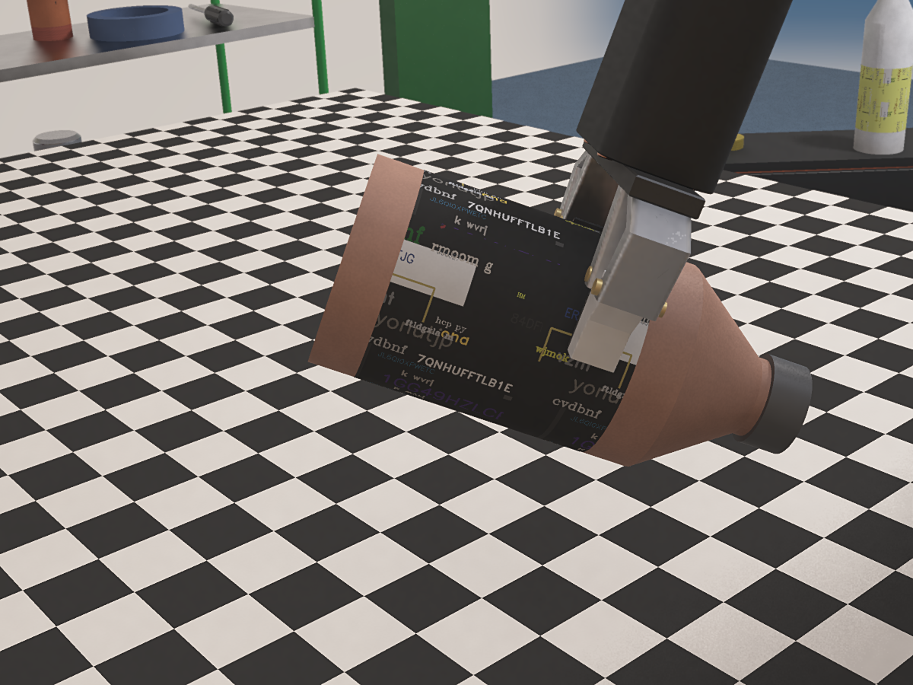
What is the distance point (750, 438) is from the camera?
1.268 feet

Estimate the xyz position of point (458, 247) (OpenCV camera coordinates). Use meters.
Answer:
(0.001, -0.027, 0.351)

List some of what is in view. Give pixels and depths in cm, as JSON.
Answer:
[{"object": "bottle", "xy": [509, 319], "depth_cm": 35.1}]

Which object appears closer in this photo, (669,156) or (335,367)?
(669,156)

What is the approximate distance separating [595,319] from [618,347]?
0.011 metres

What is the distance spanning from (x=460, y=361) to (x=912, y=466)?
26.1 centimetres

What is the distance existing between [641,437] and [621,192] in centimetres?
7.6

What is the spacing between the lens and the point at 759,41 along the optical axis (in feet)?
1.073

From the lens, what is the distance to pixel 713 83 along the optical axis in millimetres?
329

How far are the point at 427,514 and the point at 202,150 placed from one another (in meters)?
0.665

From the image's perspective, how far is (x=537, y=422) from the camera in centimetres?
36.9

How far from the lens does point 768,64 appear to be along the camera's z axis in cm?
593.5

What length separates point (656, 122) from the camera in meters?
0.332

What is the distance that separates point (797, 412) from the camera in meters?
0.381

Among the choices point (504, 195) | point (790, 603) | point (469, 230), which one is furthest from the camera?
point (504, 195)

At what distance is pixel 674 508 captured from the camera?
500mm

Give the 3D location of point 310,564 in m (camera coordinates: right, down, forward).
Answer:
(-0.056, 0.086, 0.472)

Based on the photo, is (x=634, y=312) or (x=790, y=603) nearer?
(x=634, y=312)
